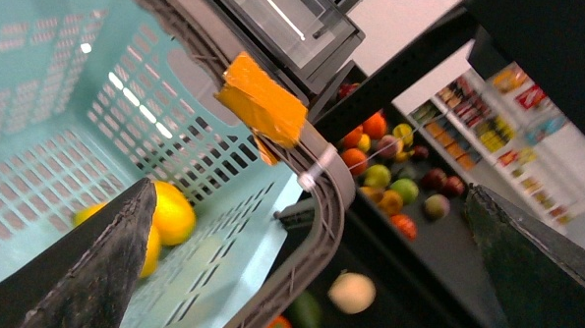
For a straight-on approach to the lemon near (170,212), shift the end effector 12.3 cm left and 23.8 cm down.
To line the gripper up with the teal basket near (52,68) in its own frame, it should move 23.3 cm left and 8.8 cm down.
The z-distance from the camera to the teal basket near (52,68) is 39.0 cm.
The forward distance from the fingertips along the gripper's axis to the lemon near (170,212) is 23.6 cm.
